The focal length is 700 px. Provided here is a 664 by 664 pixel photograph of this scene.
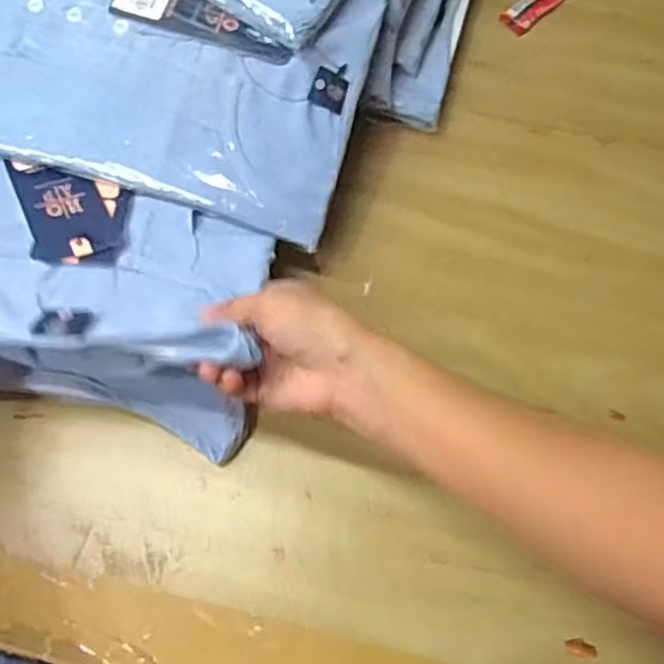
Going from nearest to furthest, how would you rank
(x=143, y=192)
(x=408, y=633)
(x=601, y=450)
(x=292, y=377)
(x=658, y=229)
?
(x=601, y=450)
(x=292, y=377)
(x=408, y=633)
(x=143, y=192)
(x=658, y=229)

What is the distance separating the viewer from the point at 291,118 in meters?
0.452

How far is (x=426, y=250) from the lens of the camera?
49.6cm

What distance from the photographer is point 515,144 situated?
0.520 metres

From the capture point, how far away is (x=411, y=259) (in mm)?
494

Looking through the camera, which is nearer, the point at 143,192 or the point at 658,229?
the point at 143,192

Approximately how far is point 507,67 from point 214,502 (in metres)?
0.398

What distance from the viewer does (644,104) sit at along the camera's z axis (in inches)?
21.16

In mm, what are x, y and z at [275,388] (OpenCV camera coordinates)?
(-29, 30, 372)

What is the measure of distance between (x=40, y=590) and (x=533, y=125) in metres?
0.460

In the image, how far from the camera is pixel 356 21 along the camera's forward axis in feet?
1.516

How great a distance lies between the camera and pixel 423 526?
427 mm

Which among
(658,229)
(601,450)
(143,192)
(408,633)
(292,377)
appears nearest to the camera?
(601,450)

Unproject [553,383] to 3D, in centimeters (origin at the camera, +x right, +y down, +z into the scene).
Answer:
(14.9, 3.4, 46.3)

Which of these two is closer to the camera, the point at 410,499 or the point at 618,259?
the point at 410,499

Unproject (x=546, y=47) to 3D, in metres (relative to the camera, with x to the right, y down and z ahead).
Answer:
(0.175, -0.230, 0.560)

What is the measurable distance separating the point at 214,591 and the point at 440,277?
0.817 ft

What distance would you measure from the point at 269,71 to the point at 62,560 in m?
0.325

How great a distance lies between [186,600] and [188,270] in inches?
7.56

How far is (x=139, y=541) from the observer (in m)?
0.425

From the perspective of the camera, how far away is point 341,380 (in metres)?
0.339

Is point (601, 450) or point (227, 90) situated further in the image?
point (227, 90)

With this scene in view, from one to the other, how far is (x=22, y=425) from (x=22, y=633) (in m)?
0.122
